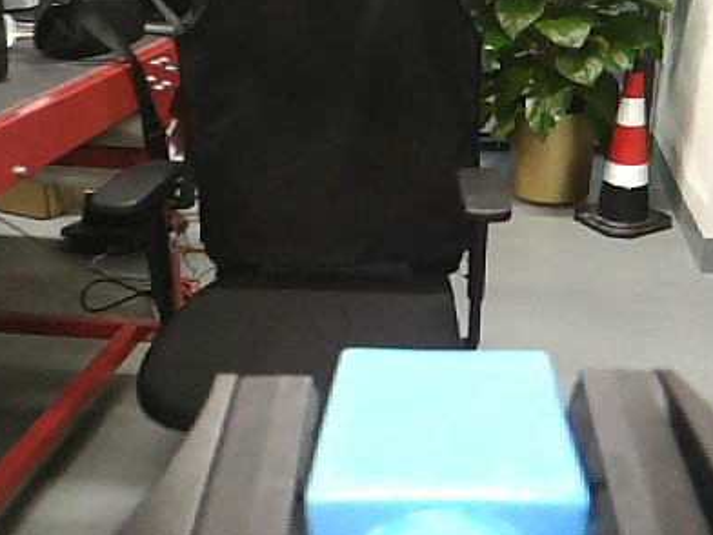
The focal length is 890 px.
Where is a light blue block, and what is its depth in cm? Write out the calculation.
Pixel: (442, 488)
Opposite edges: (304, 504), (588, 504)
Size in the image = 588 - 304 = 284 px
Real size ≈ 2.7 cm
Distance = focal length × real size / size in the image = 890 × 2.7 / 284 = 8.5 cm
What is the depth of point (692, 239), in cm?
268.4
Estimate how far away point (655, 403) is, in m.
0.099
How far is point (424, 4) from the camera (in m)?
1.513
